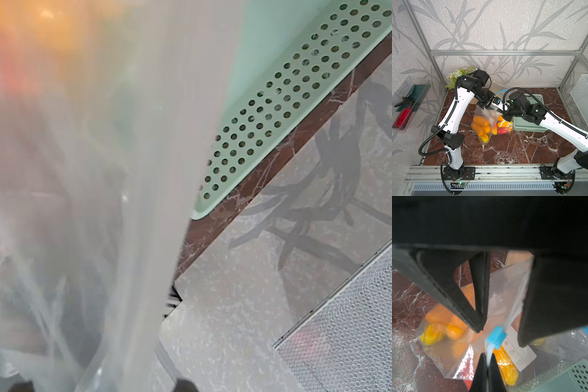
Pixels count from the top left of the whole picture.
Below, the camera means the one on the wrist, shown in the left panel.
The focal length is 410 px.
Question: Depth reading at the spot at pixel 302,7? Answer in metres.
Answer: about 0.518 metres

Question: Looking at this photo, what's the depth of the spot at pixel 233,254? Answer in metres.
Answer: about 0.856 metres

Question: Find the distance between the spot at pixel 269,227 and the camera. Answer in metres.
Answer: about 0.835 metres

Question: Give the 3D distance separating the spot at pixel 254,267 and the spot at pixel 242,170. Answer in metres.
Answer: about 0.355 metres

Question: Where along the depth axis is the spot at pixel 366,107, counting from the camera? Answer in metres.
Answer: about 0.809 metres

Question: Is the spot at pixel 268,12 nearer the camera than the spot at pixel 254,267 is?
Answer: yep

